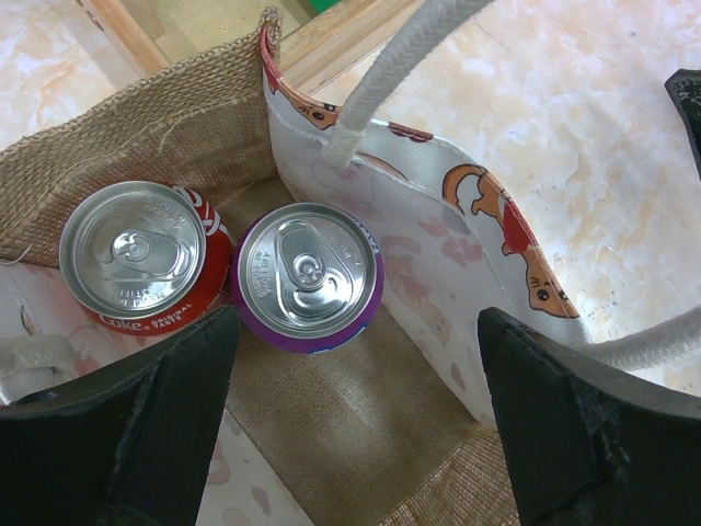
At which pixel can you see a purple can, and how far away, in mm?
(311, 273), 169 mm
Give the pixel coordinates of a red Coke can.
(131, 259)
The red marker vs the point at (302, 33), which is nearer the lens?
Not found
